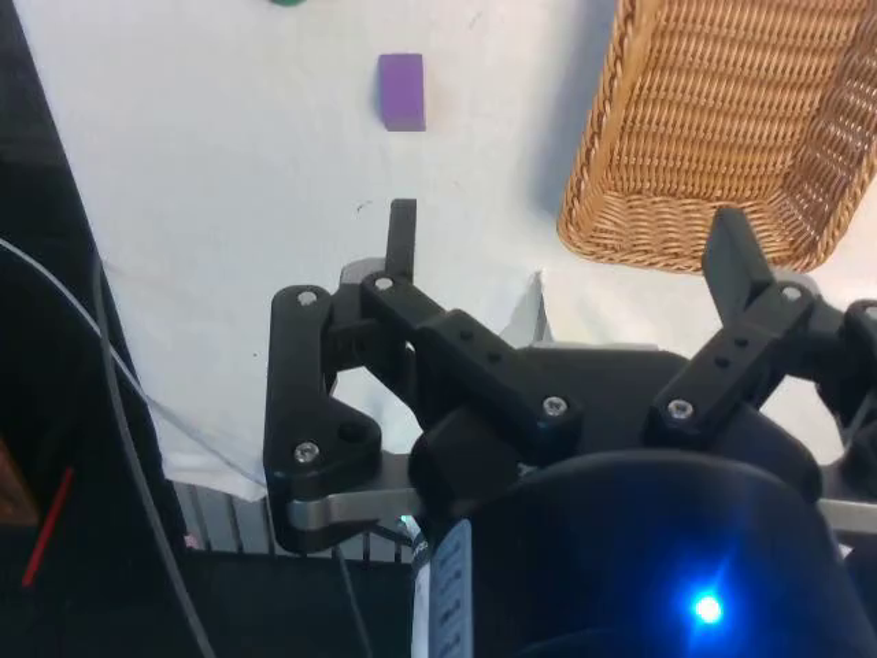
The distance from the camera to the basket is 559 mm.
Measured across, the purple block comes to 29 mm.
